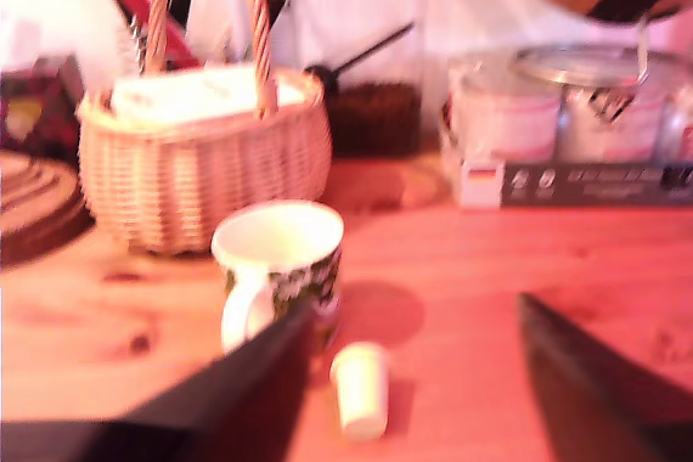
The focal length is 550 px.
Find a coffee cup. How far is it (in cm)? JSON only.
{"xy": [276, 249], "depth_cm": 39.7}
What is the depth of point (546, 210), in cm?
55.4
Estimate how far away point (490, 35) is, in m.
0.714
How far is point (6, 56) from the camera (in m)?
0.643
